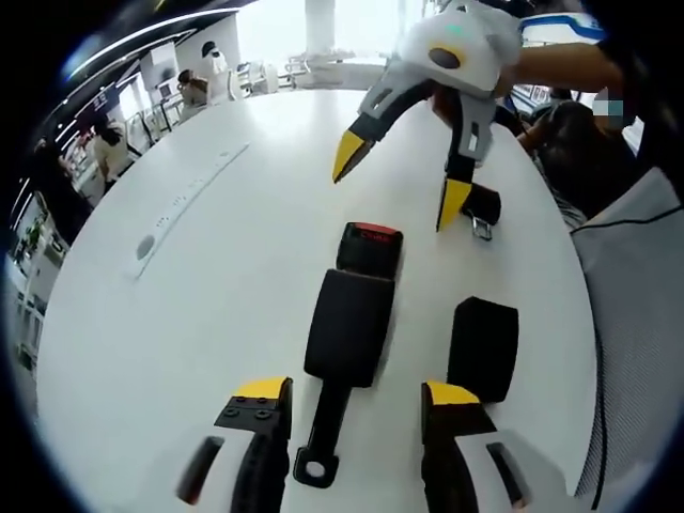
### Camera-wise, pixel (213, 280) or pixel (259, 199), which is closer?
pixel (213, 280)

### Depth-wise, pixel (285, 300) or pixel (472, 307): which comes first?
pixel (472, 307)

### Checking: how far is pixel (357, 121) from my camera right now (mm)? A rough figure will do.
161

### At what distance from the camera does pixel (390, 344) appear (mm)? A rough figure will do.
160

